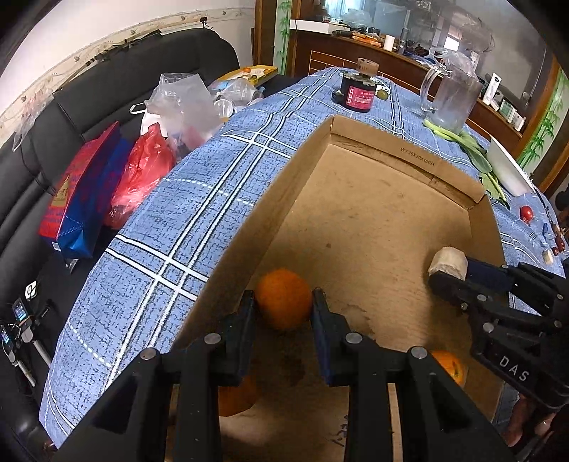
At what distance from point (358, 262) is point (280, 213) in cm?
6.6

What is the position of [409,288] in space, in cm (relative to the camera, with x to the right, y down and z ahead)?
(9.3, 3.6, 14.0)

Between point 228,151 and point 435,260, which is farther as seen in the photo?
point 228,151

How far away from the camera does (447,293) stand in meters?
0.12

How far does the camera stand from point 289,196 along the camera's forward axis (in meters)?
0.16

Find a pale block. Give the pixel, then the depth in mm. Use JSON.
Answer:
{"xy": [448, 262], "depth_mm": 124}

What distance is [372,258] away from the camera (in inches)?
5.93

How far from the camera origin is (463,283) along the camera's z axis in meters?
0.11

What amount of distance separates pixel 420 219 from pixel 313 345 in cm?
14.9

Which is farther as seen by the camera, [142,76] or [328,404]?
[142,76]

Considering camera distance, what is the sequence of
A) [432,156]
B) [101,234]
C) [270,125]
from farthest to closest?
[101,234]
[270,125]
[432,156]

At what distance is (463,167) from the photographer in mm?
245

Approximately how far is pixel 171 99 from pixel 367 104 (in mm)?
472

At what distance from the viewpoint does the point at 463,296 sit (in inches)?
4.12

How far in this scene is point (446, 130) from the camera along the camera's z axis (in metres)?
0.28

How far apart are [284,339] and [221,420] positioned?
0.07 meters

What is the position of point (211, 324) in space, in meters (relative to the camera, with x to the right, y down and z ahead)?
(-0.039, 0.046, 0.109)

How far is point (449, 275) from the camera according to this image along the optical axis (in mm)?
120

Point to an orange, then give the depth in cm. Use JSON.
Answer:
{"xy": [283, 299], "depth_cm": 10.3}

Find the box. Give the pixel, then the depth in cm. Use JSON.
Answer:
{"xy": [362, 220], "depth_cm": 16.9}
